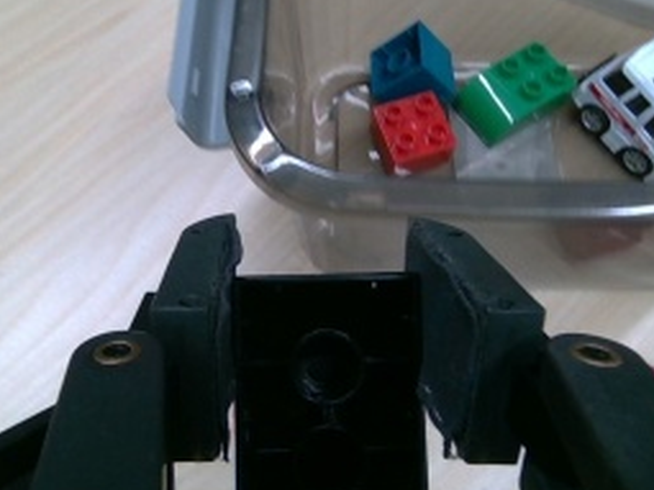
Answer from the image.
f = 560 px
**How about the green brick at (516, 88), does it exceed 10 millimeters across?**
Yes

**Out of the black brick at (334, 401) and the green brick at (516, 88), which one is the farther away?**
The green brick

**How far off is the dark teal brick at (411, 60) from the black brick at (334, 401)?**
228 millimeters

**What's the camera's distance to the red brick at (416, 132)?**
269 millimeters

**camera to the dark teal brick at (411, 60) distance pls**
280 millimeters

